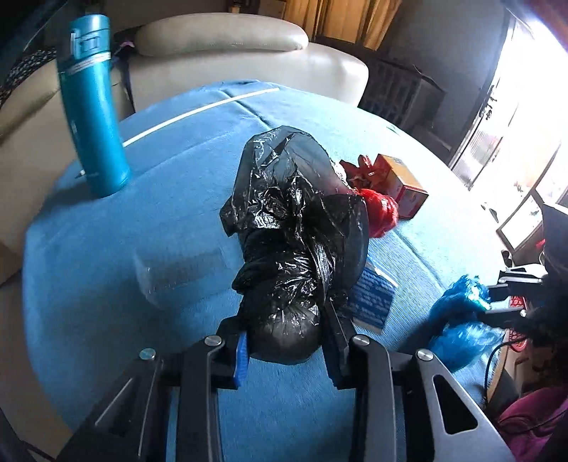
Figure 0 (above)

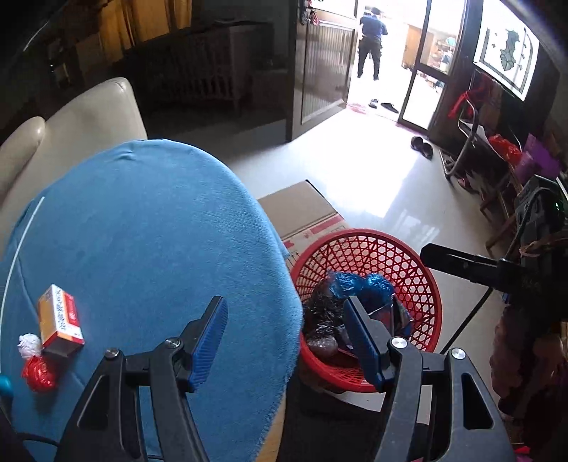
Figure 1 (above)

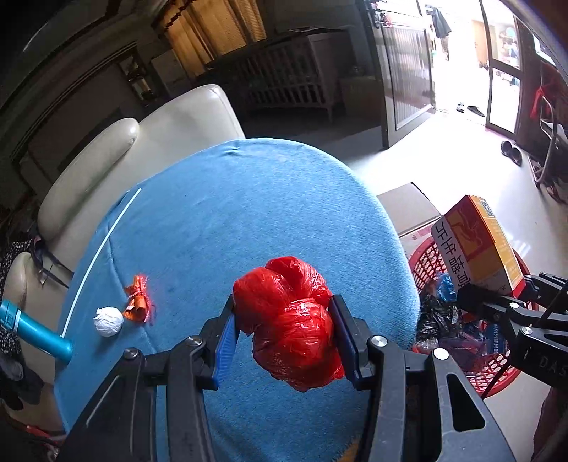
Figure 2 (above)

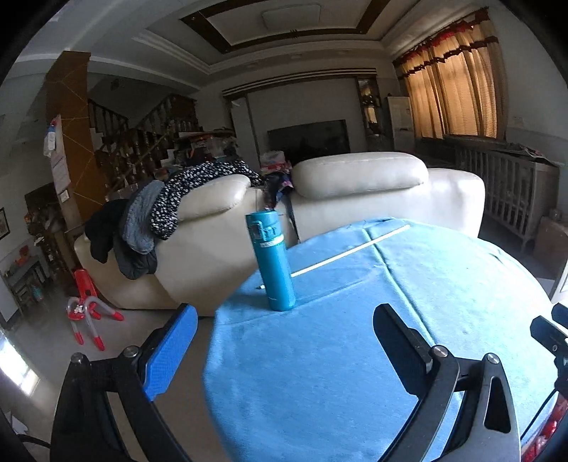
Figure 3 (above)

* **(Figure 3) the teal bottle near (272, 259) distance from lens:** 42 centimeters
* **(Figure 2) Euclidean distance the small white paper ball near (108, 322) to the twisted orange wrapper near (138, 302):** 8 centimeters
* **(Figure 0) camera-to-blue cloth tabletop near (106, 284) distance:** 14 centimeters
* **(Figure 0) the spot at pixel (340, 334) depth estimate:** 8 centimeters
